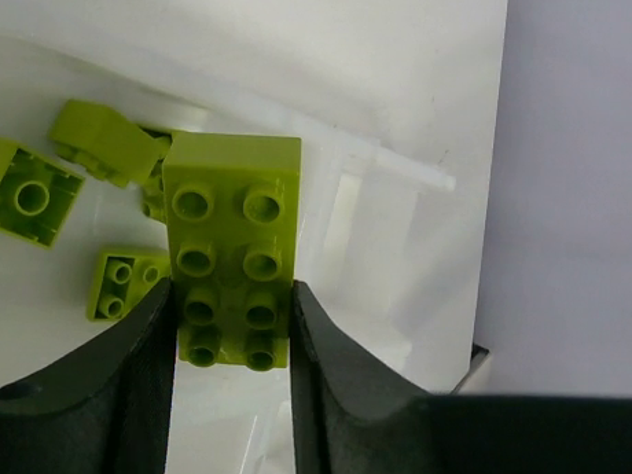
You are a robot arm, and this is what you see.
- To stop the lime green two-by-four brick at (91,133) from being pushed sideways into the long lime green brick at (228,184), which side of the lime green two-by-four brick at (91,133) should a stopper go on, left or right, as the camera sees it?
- Right.
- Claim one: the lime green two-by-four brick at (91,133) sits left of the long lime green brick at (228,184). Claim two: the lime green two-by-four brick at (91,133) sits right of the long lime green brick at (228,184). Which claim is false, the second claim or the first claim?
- The second claim.
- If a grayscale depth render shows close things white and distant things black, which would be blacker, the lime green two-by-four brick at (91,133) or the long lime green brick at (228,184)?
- The lime green two-by-four brick.
